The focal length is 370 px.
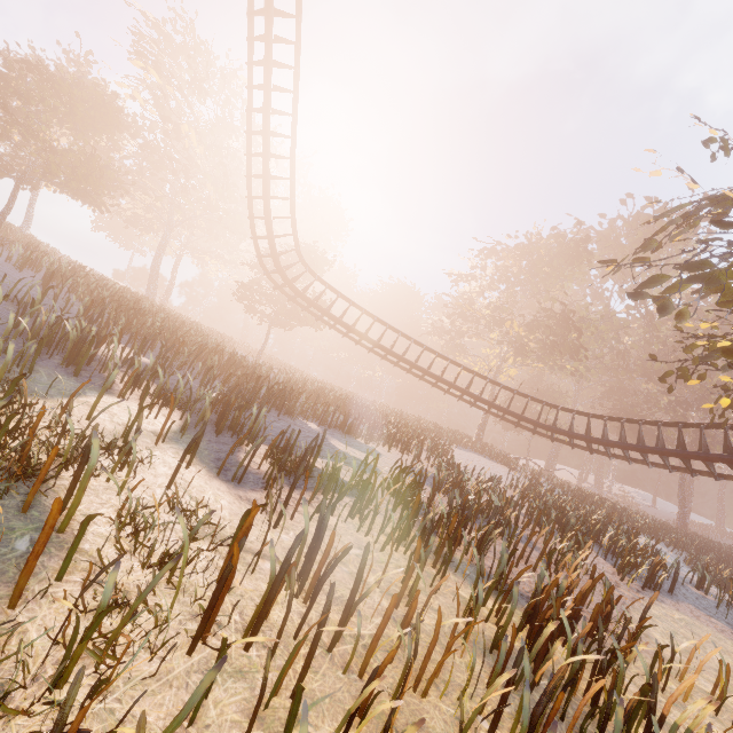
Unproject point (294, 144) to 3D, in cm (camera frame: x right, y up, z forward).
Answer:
(-337, 1042, 1723)

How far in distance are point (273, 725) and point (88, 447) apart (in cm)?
333

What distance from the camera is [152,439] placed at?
690cm

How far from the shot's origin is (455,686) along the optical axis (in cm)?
427

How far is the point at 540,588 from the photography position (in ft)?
18.0

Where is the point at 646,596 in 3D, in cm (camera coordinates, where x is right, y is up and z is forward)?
(842, -691, 1102)

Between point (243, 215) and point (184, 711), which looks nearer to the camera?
point (184, 711)

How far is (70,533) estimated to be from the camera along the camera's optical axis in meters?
3.96

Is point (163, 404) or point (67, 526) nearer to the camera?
point (67, 526)

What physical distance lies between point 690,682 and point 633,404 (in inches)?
2001

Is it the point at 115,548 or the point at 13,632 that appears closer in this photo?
the point at 13,632

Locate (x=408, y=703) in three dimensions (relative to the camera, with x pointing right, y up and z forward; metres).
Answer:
(0.43, -3.46, 3.76)

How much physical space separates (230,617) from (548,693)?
3.00 meters

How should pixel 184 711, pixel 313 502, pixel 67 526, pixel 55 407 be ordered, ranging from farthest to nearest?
pixel 313 502 > pixel 55 407 > pixel 67 526 > pixel 184 711

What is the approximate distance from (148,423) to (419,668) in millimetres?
6478

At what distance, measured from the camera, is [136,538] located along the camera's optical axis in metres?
4.01

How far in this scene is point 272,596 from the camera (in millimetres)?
3539

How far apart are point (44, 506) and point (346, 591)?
3835mm

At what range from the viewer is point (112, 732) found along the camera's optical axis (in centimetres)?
211

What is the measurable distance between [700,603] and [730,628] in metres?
1.86

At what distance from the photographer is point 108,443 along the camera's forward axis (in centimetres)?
579

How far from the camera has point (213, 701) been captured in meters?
2.97

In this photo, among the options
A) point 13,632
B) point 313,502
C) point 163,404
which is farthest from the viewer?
point 163,404
